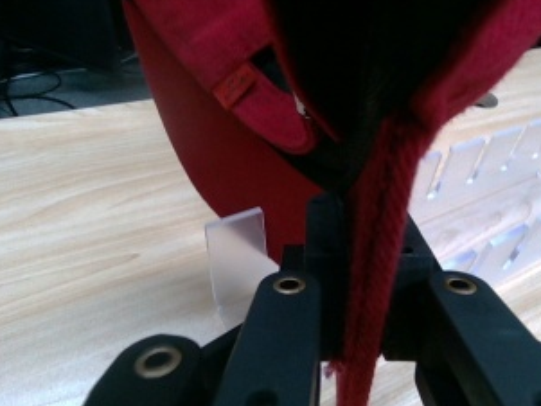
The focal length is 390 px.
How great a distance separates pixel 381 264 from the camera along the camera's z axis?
0.068 metres

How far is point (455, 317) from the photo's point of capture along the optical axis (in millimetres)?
60

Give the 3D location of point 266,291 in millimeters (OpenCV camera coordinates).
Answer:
(0, 16, 70)

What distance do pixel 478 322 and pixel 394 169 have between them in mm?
28

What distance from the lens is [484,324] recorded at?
0.192 feet

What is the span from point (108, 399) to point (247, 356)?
0.059 ft

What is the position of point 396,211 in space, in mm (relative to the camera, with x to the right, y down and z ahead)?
(22, 1, 65)

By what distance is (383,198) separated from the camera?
2.55 inches

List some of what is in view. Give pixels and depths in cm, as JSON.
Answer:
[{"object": "fabric", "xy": [376, 257], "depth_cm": 6.8}]

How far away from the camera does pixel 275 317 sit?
63 mm

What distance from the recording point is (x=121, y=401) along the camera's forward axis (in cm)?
5.1

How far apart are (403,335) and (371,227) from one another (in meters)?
0.027

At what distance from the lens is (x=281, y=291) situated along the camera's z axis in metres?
0.070

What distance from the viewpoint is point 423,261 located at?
7.5 cm
